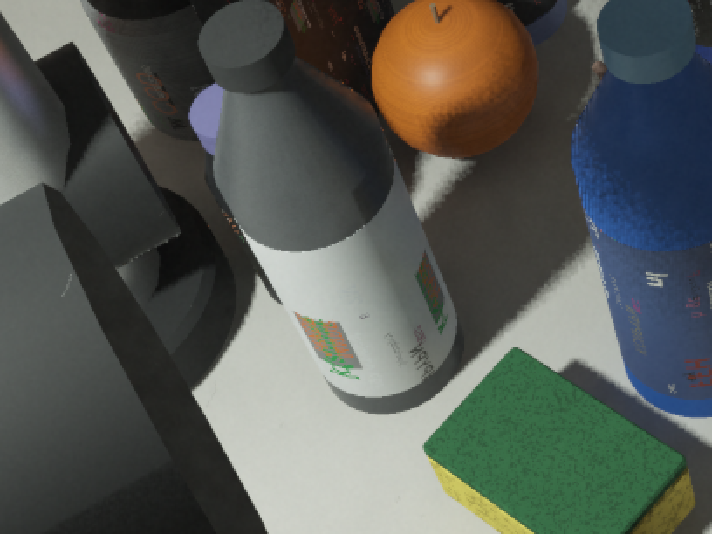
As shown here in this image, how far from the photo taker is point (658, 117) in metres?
0.533

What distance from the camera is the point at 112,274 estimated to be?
0.913 feet

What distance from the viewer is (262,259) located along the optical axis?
62.4 centimetres

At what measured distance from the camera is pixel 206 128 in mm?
661

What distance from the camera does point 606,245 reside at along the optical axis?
22.95 inches

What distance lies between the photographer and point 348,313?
2.087ft

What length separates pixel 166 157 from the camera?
2.682 feet

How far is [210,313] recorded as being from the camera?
0.723m
